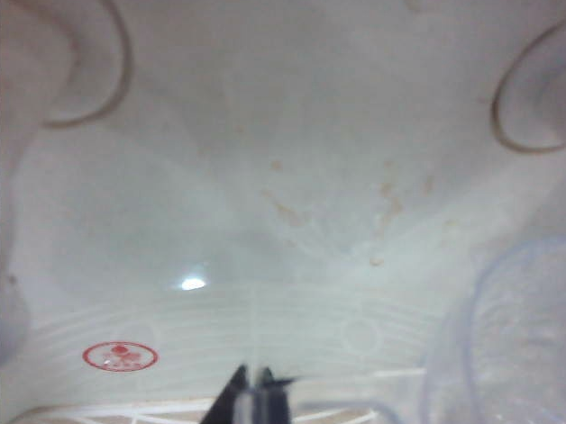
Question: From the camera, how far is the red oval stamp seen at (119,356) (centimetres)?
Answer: 15.6 centimetres

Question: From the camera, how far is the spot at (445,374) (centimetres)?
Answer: 19.1 centimetres

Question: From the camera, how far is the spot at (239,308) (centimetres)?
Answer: 13.5 centimetres

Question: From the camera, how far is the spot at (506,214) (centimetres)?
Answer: 11.1 centimetres

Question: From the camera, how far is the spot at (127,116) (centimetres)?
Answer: 8.0 centimetres

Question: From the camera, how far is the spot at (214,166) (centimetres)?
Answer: 9.0 centimetres

